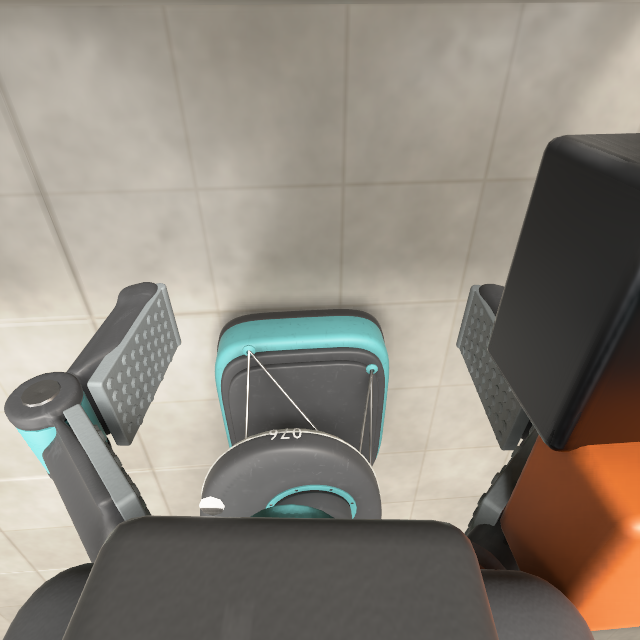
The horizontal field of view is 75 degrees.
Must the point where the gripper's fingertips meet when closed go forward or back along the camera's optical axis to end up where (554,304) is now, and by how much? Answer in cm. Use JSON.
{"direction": "back", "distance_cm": 8.6}

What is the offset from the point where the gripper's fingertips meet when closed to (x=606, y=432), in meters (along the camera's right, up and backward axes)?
(0.036, -0.016, 0.086)

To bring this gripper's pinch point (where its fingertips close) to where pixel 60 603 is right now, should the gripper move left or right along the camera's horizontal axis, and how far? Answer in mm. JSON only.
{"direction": "left", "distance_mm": 30}

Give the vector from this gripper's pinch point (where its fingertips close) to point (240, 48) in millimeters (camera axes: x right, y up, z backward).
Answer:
(-135, 463, -570)

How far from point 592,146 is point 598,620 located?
6.2 centimetres

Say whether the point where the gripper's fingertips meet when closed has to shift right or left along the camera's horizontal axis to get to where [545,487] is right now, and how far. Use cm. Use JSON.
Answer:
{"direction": "right", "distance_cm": 3.3}

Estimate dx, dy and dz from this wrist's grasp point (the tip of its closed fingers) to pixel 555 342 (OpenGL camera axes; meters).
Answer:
(0.029, -0.005, 0.086)

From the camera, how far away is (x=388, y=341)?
1.104 metres

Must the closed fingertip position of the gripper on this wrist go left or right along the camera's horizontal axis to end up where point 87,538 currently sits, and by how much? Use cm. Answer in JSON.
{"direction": "left", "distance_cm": 4.2}

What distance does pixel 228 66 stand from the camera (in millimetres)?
720

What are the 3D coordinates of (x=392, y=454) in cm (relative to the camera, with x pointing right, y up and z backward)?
(24.4, -45.2, -138.9)

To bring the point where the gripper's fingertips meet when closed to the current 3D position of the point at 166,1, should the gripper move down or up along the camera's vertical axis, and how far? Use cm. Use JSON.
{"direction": "up", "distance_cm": 5.6}

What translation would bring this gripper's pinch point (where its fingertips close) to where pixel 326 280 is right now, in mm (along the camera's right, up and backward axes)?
(16, 92, -846)

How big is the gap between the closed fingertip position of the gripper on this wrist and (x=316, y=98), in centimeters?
74.3

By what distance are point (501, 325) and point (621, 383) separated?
2.0 cm

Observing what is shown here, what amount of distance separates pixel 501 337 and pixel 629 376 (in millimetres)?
20

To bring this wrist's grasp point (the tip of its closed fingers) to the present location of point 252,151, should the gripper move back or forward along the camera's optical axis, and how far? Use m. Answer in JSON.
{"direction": "forward", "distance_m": 0.667}

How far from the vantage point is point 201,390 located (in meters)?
1.157

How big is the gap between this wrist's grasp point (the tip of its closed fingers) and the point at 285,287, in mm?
856

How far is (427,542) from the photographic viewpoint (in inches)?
1.31
